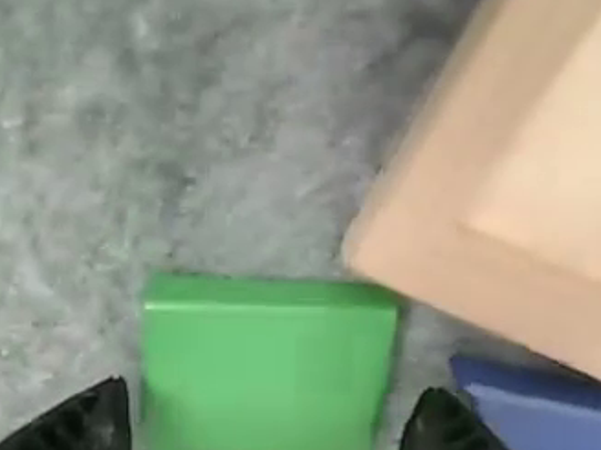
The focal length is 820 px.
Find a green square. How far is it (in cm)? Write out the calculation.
Position in the image: (268, 388)
Opposite edges: (141, 384), (387, 396)
Apparent size = √((387 − 141)² + (396 − 384)²) = 246 px
True size ≈ 3.7 cm
Depth = focal length × true size / apparent size = 820 × 3.7 / 246 = 12.3 cm
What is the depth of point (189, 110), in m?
0.115
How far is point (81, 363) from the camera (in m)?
0.137
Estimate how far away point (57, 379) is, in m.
0.139
